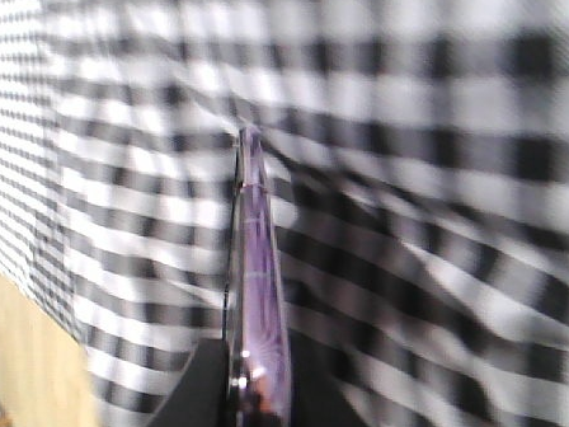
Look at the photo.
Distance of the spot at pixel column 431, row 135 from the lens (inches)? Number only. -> 5.8
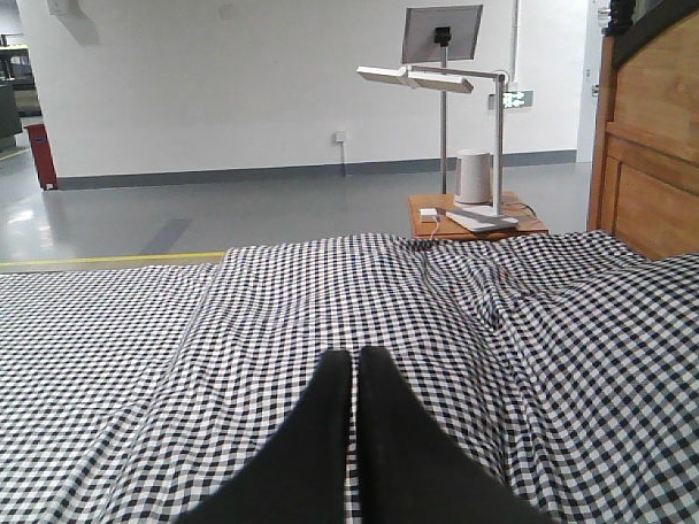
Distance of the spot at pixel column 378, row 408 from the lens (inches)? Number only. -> 3.6
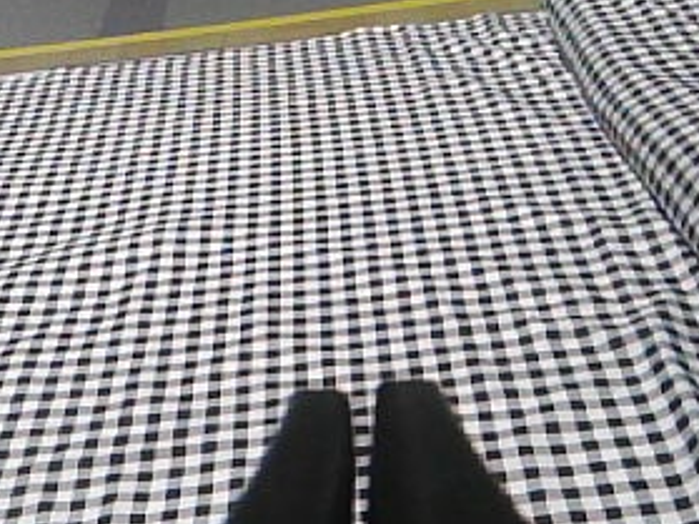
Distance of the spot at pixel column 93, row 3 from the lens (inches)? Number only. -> 129.0
